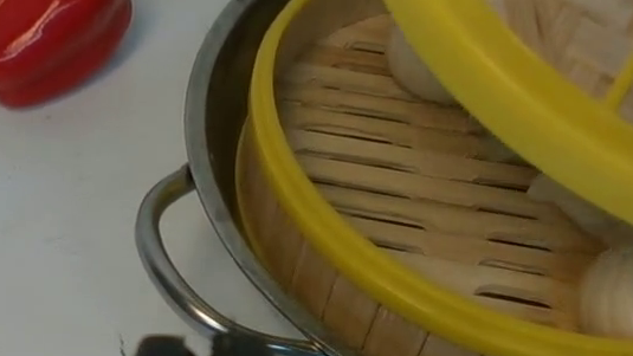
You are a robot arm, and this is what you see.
Q: How far apart are pixel x=618, y=102 and pixel x=110, y=334 in real space, point to point?
A: 22 centimeters B: 45 centimeters
A: A
Q: please estimate depth for pixel x=13, y=213
A: 25 centimeters B: 14 centimeters C: 83 centimeters D: 46 centimeters
A: D
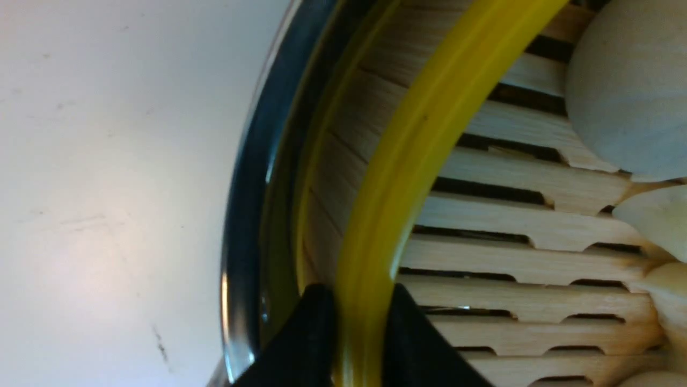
Q: How far apart are pixel x=505, y=26 and pixel x=46, y=336 in real space, point to point?
A: 17 centimeters B: 36 centimeters
A: A
Q: please estimate depth for pixel x=46, y=336
A: 59 centimeters B: 17 centimeters C: 31 centimeters
A: B
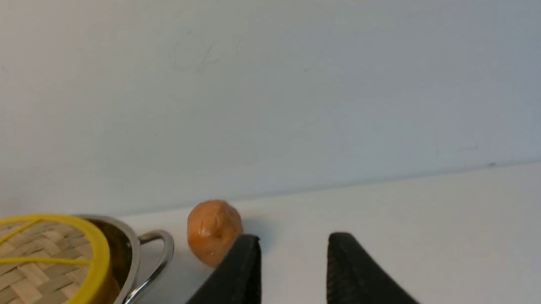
Q: How far apart are pixel x=49, y=240 and pixel x=124, y=194 in real space, point to point?
A: 21 centimeters B: 37 centimeters C: 12 centimeters
A: A
Q: please estimate depth for pixel x=255, y=253
A: 47 centimeters B: 22 centimeters C: 100 centimeters D: 10 centimeters
A: D
